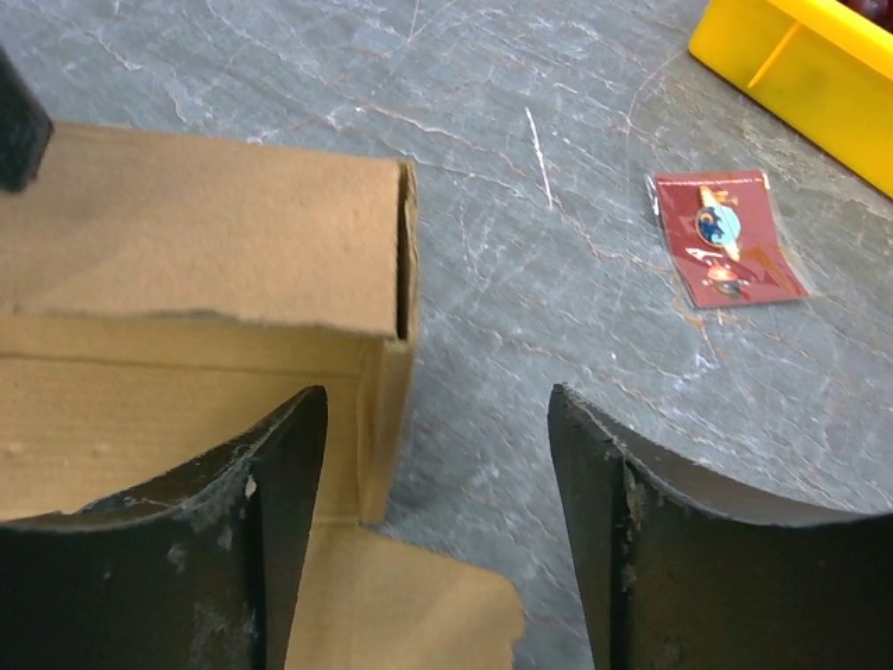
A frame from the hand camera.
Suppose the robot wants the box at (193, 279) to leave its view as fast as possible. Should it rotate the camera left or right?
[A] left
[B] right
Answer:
[B]
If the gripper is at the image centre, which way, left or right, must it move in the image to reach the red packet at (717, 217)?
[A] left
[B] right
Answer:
[B]
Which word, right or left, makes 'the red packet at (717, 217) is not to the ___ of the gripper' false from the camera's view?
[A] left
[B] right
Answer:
[B]
